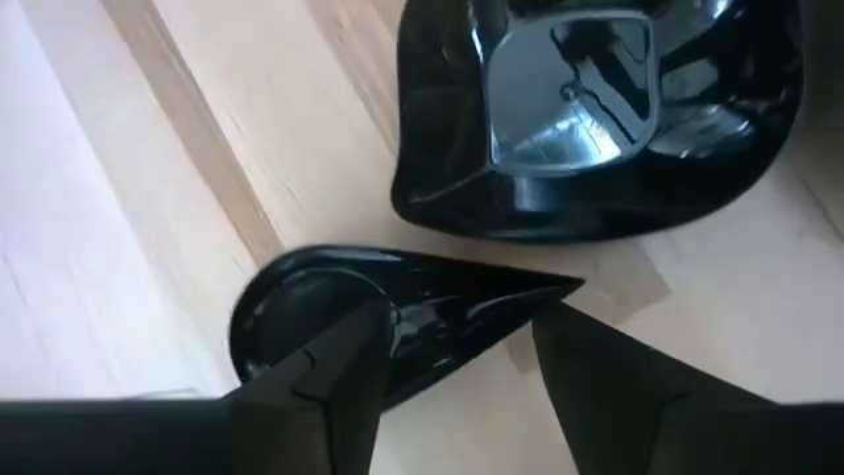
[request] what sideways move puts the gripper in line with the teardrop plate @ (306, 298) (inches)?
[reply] 1.7in to the left
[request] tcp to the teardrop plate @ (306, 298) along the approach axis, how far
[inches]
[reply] About 0.4in
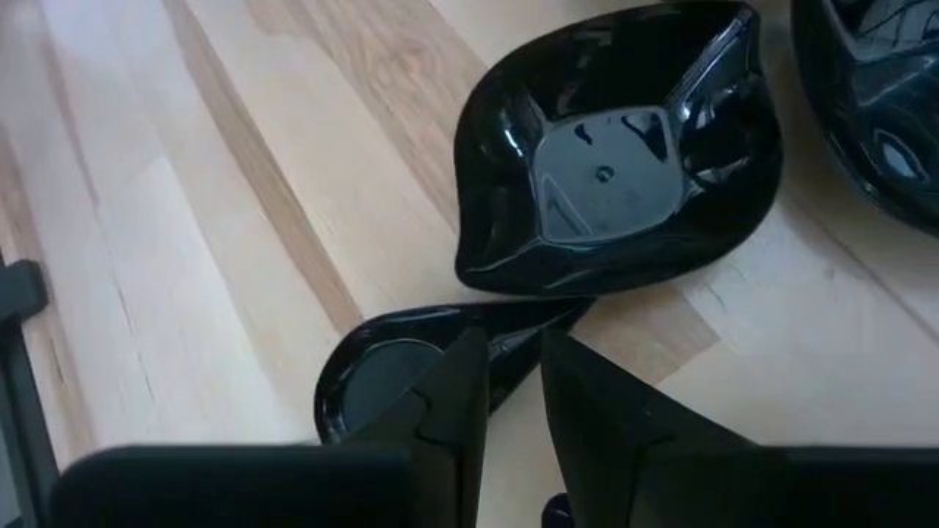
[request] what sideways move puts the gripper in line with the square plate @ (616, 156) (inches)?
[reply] 1.2in to the right
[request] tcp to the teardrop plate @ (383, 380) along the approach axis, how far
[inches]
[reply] About 0.7in
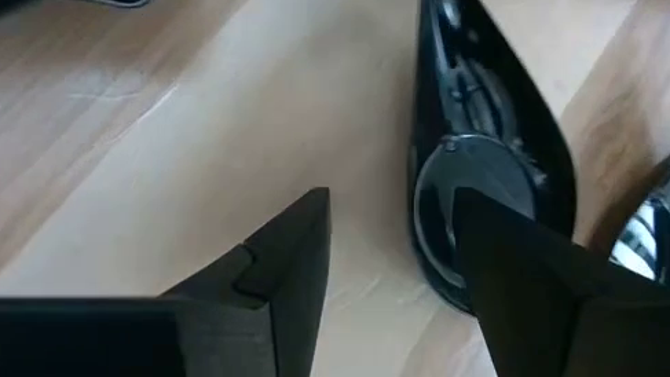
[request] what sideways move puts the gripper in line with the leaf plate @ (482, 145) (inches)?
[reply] 0.9in to the right
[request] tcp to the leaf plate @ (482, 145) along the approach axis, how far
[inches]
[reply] About 0.3in
